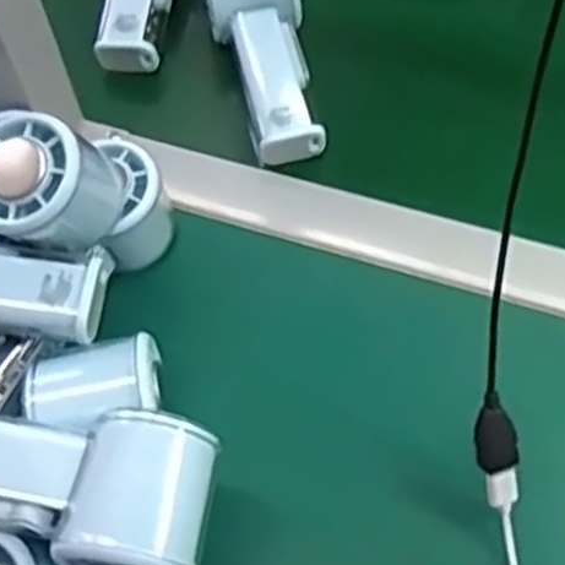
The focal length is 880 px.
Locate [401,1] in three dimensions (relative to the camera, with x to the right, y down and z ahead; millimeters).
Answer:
(110, -258, 784)

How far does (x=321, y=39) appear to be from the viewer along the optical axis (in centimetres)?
80.9

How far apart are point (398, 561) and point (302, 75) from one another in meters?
0.281

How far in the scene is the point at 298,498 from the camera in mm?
463

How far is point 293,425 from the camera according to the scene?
0.477 metres

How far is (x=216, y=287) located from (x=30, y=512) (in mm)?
174

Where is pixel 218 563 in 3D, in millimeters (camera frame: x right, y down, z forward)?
(-30, 131, 450)

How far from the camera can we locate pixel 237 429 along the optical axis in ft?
1.557

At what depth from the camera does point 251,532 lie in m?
0.457

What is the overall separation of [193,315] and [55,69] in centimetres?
16.7

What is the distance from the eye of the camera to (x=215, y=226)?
516mm

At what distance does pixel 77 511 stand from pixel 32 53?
0.836 ft

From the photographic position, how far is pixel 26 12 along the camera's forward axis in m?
0.469

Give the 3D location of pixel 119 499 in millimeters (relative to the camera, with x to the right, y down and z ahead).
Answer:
(-64, 83, 369)

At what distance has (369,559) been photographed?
446 millimetres

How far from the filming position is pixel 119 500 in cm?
36.9
